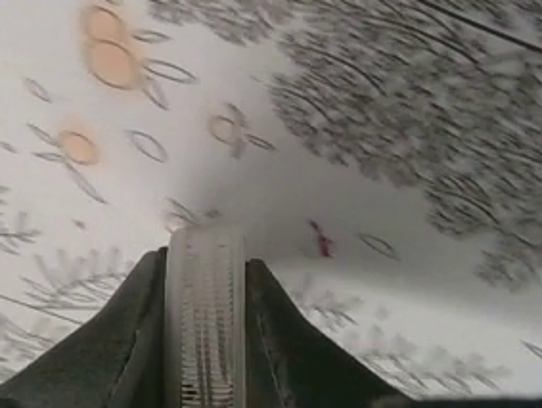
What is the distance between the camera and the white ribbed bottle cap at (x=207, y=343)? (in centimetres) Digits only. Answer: 13.1
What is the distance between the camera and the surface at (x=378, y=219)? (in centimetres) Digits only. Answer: 13.8
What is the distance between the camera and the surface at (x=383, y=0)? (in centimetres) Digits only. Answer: 11.3
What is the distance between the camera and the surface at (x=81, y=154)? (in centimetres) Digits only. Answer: 15.5
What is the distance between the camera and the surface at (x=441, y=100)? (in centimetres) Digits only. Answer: 12.0
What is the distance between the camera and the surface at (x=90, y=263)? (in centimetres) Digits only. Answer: 17.6
